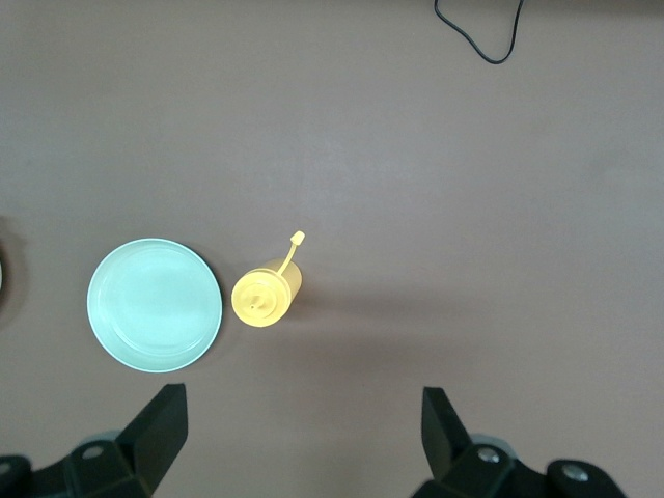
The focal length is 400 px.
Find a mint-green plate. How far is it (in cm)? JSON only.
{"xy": [153, 293], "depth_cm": 59.8}
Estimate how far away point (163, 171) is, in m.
0.592
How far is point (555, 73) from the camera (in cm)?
57.5
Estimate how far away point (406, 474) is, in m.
0.621
